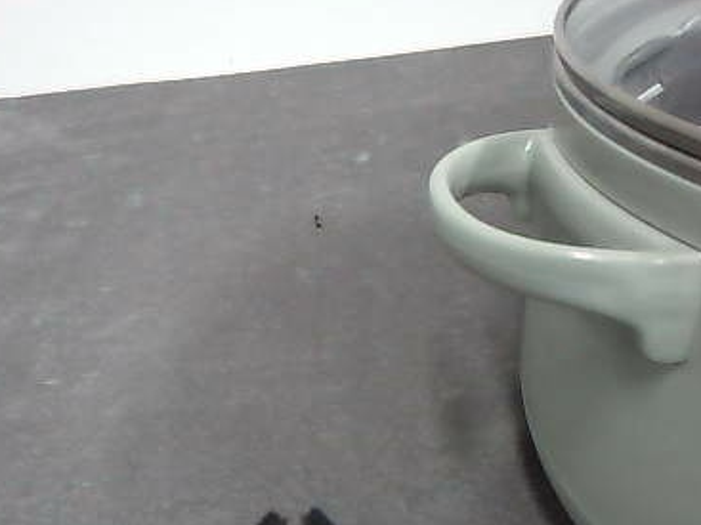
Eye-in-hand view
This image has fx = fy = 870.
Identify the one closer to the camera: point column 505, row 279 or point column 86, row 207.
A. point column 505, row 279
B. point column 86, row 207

A. point column 505, row 279

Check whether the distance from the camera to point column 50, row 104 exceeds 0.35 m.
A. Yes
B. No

A. Yes

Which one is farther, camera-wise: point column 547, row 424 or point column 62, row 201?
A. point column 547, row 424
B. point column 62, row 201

B. point column 62, row 201

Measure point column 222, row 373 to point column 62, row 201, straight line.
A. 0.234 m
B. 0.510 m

A. 0.234 m

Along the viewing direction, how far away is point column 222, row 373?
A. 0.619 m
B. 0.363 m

B. 0.363 m

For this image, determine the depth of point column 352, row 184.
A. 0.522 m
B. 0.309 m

A. 0.522 m

